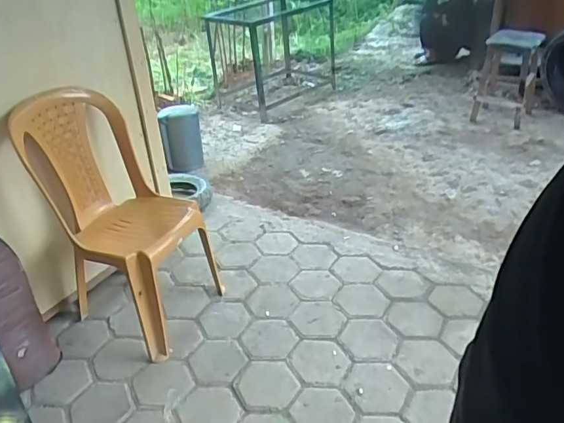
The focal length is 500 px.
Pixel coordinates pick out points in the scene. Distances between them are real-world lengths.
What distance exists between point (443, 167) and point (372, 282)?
1013 mm

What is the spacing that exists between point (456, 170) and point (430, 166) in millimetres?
131

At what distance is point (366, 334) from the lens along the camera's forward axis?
1.758 meters

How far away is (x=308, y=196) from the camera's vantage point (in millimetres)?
2604

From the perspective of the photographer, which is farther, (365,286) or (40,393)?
(365,286)

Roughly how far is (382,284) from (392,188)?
2.566 ft

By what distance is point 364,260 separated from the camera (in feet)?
6.808

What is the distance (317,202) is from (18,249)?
1.390 m

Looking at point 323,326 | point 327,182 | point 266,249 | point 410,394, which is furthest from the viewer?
point 327,182

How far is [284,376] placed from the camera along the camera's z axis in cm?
163.4

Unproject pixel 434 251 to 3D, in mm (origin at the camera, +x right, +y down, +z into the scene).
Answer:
(647, 171, 2157)

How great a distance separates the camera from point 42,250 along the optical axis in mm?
1727

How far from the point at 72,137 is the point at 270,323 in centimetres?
94.8

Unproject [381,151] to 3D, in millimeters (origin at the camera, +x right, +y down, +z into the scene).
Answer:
(566, -342, 2881)

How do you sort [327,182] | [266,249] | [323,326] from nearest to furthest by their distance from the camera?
[323,326], [266,249], [327,182]

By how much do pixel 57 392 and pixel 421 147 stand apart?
2.164 meters

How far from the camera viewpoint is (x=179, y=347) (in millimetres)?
1742

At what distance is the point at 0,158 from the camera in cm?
146.1

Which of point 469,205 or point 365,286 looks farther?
point 469,205

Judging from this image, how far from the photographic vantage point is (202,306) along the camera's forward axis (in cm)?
191.6

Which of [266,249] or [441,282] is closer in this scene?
[441,282]

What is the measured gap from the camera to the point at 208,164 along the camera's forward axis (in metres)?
2.937

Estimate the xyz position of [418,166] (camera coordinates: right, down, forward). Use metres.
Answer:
(0.725, -0.239, 2.705)
